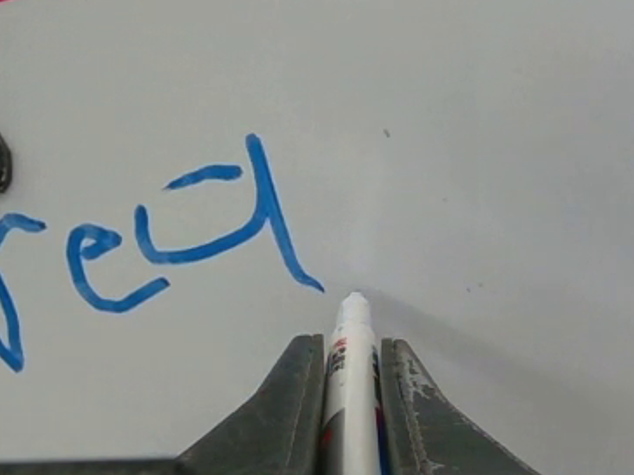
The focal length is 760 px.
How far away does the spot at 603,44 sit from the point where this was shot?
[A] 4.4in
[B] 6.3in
B
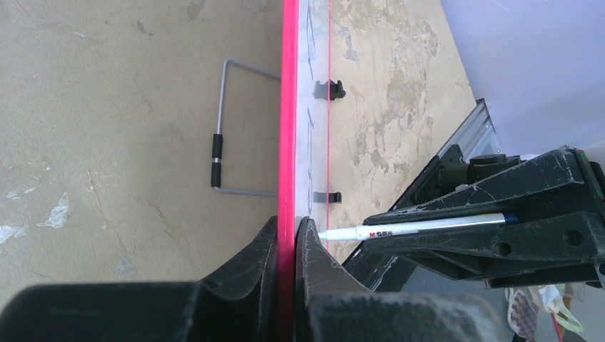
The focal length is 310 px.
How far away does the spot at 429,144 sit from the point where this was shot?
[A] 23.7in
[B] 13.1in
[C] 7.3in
A
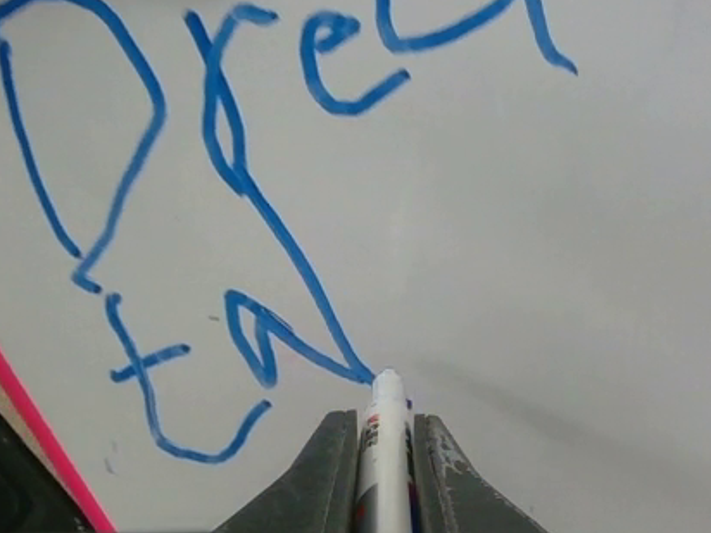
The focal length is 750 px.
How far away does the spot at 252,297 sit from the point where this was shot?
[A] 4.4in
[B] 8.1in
B
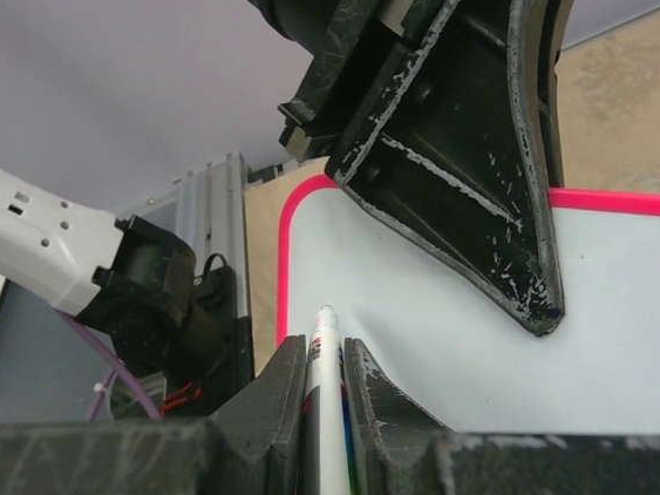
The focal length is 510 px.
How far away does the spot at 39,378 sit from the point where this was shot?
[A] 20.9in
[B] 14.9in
A
